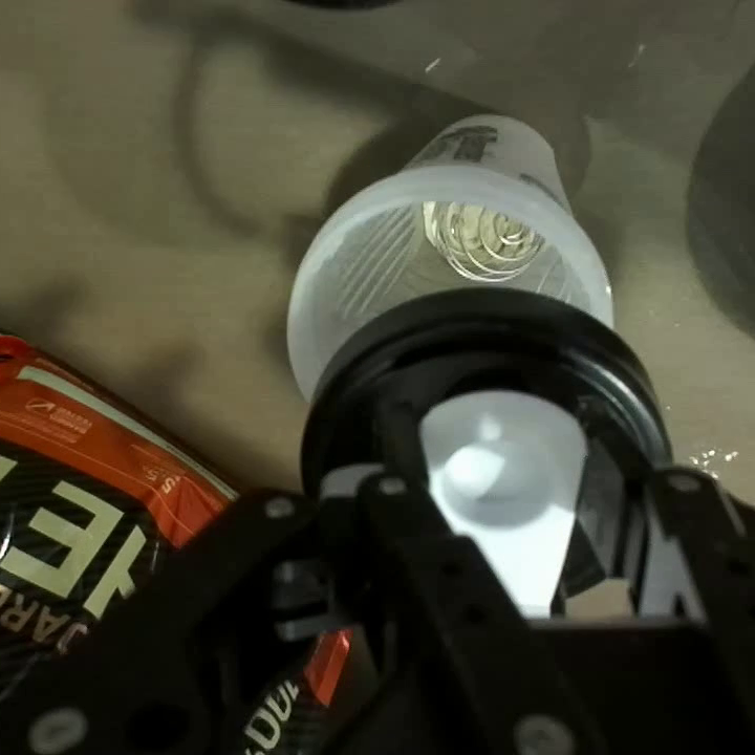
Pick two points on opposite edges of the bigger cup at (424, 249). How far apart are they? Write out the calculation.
Real span: about 7.6 cm
Endpoints: (295, 281), (570, 214)
Apparent span = sqrt((570 - 295)^2 + (281 - 214)^2) = 283 px
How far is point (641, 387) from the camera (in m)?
0.17
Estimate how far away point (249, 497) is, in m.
0.12
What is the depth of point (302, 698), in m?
0.41
